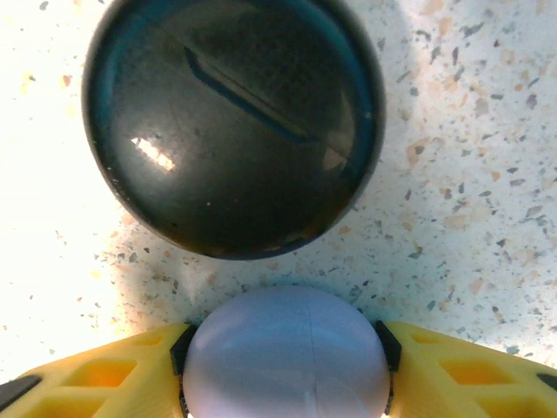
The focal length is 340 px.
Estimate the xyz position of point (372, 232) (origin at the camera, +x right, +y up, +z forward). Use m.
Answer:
(0.022, -0.005, 0.080)

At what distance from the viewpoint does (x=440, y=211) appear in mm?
78

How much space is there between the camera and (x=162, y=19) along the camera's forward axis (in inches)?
1.76

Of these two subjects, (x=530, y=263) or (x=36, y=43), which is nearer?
(x=36, y=43)

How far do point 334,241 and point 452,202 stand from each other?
0.092 ft

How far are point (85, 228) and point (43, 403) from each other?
0.120ft

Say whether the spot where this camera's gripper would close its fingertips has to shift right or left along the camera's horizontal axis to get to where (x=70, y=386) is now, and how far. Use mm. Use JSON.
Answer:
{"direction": "left", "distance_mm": 38}

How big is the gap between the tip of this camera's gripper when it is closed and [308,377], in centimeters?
2.5

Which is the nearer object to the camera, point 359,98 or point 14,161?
point 359,98

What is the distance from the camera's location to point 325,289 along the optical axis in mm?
86

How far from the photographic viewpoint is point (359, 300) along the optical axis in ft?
0.288

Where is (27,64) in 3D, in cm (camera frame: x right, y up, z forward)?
(-4.8, 2.8, 6.5)

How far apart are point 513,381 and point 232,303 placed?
0.183ft

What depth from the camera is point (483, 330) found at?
0.303 ft

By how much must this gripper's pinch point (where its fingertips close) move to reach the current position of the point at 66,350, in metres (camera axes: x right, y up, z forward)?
(-0.061, -0.004, 0.001)

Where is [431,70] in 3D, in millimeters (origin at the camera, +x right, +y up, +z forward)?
(29, 28, 65)

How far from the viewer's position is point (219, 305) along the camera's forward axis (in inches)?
3.47

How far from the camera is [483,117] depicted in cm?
6.9

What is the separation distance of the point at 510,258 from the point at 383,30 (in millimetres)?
62

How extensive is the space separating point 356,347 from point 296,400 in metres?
0.016

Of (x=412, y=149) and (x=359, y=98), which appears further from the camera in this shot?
(x=412, y=149)

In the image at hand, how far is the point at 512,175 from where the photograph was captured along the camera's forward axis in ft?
0.244

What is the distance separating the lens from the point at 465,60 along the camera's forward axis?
65 millimetres
